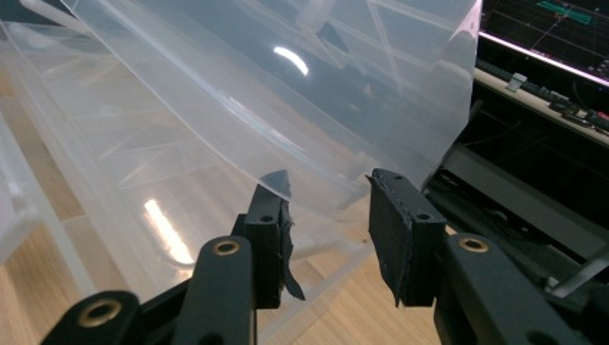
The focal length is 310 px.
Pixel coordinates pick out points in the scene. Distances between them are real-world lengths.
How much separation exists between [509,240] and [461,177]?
495mm

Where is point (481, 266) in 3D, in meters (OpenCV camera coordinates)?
(0.035, 0.019, 0.061)

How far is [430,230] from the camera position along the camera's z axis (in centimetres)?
7.3

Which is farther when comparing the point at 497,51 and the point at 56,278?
the point at 497,51

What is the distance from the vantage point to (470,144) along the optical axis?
5.700 feet

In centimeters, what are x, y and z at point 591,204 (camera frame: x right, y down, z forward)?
(143.7, 16.1, 155.1)

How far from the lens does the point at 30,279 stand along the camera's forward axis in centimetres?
21.6

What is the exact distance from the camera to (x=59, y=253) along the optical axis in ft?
0.775

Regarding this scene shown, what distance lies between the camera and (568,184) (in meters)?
1.574

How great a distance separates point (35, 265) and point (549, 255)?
7.080 feet

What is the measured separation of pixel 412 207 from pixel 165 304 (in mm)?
60

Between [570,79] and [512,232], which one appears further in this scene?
[512,232]

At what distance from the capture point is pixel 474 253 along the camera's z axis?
65 mm

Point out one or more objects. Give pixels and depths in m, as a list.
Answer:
- lit monitor (552, 28): 1.220 m

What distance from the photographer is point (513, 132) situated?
1610mm

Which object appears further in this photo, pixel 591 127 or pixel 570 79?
pixel 570 79

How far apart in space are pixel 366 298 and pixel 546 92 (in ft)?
4.340

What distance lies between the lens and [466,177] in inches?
61.49
